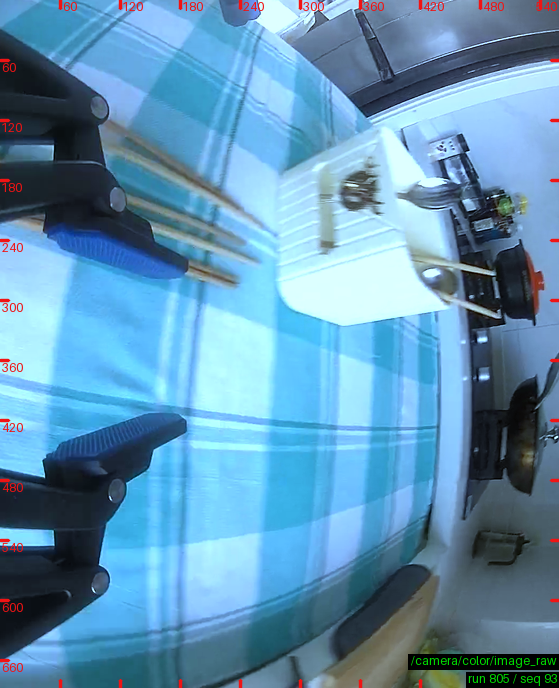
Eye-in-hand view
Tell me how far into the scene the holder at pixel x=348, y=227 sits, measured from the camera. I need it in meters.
0.24
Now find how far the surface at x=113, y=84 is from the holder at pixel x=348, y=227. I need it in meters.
0.24
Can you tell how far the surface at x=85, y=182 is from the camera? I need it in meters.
0.06
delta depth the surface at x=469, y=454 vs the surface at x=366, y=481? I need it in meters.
0.22
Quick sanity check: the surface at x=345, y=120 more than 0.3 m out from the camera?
yes
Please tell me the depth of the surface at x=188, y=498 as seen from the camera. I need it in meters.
0.21
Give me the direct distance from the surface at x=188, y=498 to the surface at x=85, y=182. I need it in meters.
0.21
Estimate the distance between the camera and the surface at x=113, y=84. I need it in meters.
0.18
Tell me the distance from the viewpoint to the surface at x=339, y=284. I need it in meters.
0.26
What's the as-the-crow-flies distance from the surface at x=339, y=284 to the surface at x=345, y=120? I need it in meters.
0.42
